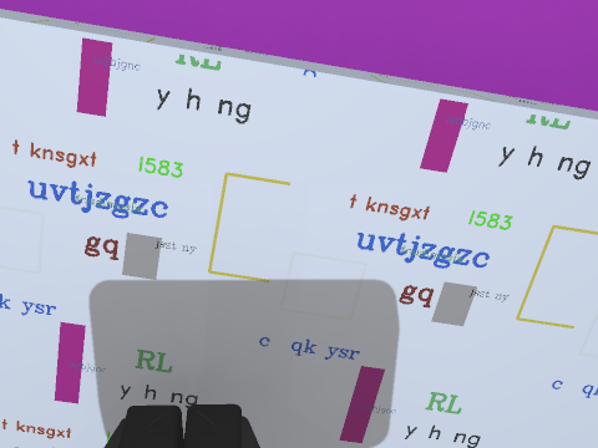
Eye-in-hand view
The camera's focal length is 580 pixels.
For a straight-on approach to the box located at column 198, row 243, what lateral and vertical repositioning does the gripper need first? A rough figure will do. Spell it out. Two millimetres to the right, thirty-one millimetres up.
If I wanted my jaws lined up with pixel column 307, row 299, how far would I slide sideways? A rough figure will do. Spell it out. Twenty-one millimetres to the right.
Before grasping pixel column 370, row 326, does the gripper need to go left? No.
